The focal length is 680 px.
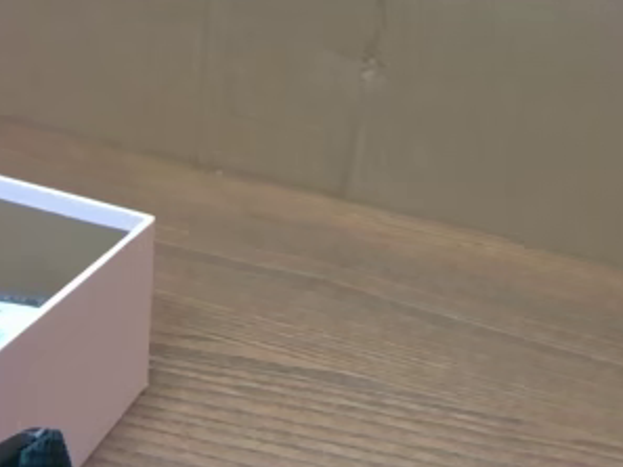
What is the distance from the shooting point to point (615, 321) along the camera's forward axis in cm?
51.2

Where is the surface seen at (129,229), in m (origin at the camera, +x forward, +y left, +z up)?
(0.344, 0.088, 0.002)

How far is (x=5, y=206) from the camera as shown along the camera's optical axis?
35.8 cm

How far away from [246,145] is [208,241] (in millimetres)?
144

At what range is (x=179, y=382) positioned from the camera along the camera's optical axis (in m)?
0.389

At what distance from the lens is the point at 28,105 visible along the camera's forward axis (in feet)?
2.269

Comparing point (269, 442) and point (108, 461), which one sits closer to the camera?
point (108, 461)

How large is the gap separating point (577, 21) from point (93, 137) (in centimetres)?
46.1

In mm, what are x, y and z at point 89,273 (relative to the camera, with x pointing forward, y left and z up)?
(296, 92, -17)

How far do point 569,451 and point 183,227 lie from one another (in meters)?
0.329

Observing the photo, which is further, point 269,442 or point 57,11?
point 57,11

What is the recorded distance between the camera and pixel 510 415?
0.398 m

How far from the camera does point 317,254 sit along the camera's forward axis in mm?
543

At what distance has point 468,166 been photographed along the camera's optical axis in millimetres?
600

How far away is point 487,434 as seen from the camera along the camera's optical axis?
1.253ft

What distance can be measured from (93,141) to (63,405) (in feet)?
1.394

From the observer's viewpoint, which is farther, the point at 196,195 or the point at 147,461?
the point at 196,195

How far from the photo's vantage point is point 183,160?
672 millimetres

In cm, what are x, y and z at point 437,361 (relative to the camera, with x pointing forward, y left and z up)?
(43.7, -8.2, -8.3)

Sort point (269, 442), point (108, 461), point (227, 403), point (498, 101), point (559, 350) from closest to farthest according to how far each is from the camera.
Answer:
point (108, 461)
point (269, 442)
point (227, 403)
point (559, 350)
point (498, 101)

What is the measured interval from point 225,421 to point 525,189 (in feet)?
1.169

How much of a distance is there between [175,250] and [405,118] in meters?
0.230

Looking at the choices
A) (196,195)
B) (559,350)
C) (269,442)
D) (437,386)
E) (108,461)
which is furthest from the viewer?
(196,195)
